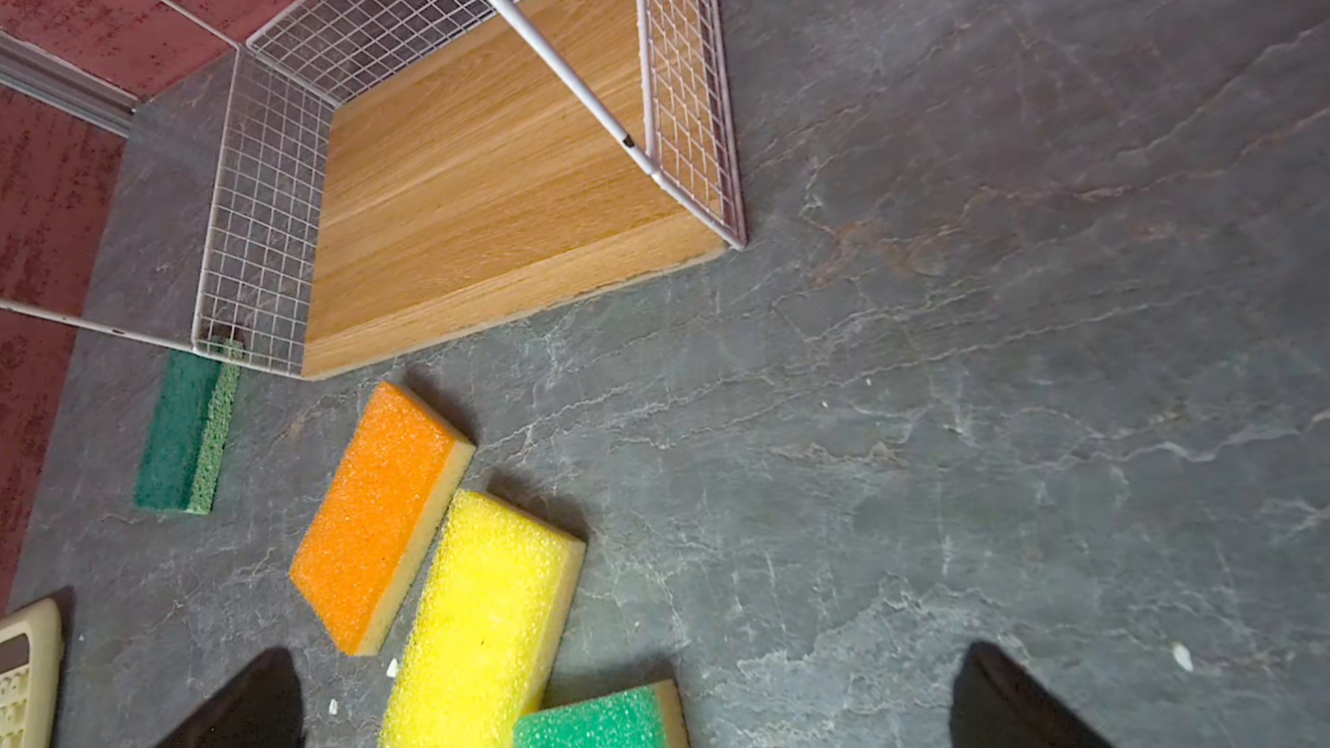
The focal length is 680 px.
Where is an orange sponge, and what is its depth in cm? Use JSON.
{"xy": [378, 511], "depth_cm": 35.5}
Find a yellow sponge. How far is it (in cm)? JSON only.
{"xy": [476, 650], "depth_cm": 29.9}
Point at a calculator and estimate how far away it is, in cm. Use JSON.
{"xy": [3, 711], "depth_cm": 50.8}
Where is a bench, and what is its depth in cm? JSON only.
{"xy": [1124, 242], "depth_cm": 22.5}
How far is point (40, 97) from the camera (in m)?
0.724
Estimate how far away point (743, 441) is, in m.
0.278
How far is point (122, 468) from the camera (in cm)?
55.5
